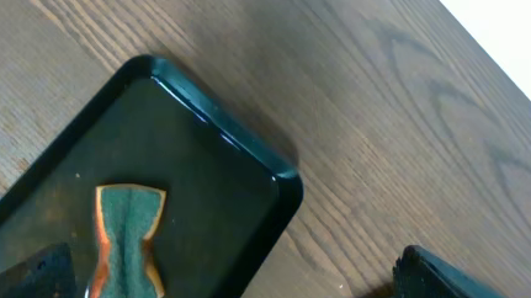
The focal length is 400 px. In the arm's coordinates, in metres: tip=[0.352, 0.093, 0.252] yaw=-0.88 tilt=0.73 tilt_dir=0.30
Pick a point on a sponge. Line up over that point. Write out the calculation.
Sponge: at (125, 285)
Where the gripper would land: (138, 224)
Offset right in the picture ≈ -0.008 m
Offset up in the picture ≈ -0.045 m
Picture right, in the arm's axes = (cos(yaw), sin(yaw)) = (cos(-0.88), sin(-0.88)) = (0.637, -0.771)
Picture up, in the arm's axes = (-sin(yaw), cos(yaw)) = (0.771, 0.637)
Move = offset right * picture right + offset up * picture up = -0.008 * (0.637, -0.771) + (-0.045) * (0.771, 0.637) = (-0.040, -0.022) m
New position = tip + move = (0.352, 0.093) + (-0.040, -0.022) = (0.312, 0.071) m
Distance to move = sqrt((-0.040)^2 + (-0.022)^2) = 0.046 m
Lined up to begin with (within 0.02 m)? 0.046 >= 0.02, so no
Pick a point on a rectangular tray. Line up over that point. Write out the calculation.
Rectangular tray: at (152, 136)
Where the gripper would land: (138, 224)
Offset right in the picture ≈ 0.010 m
Offset up in the picture ≈ 0.075 m
Picture right, in the arm's axes = (cos(yaw), sin(yaw)) = (cos(-0.88), sin(-0.88)) = (0.637, -0.771)
Picture up, in the arm's axes = (-sin(yaw), cos(yaw)) = (0.771, 0.637)
Move = offset right * picture right + offset up * picture up = 0.010 * (0.637, -0.771) + 0.075 * (0.771, 0.637) = (0.064, 0.040) m
New position = tip + move = (0.352, 0.093) + (0.064, 0.040) = (0.416, 0.133) m
Distance to move = sqrt(0.064^2 + 0.040^2) = 0.075 m
Lined up to begin with (within 0.02 m)? 0.075 >= 0.02, so no
